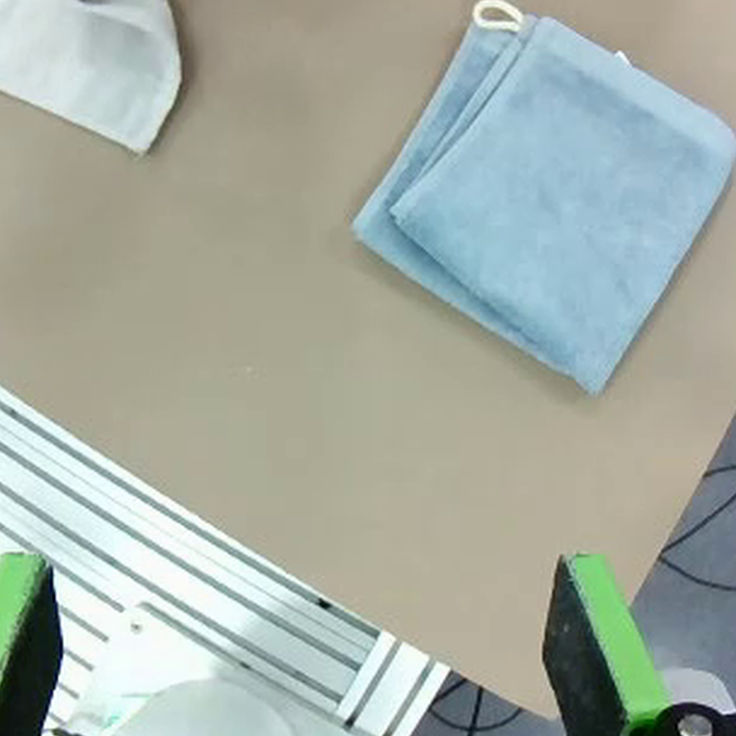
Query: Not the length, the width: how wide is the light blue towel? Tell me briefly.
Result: 177 mm, roughly.
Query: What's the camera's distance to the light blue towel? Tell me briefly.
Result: 502 mm from the camera.
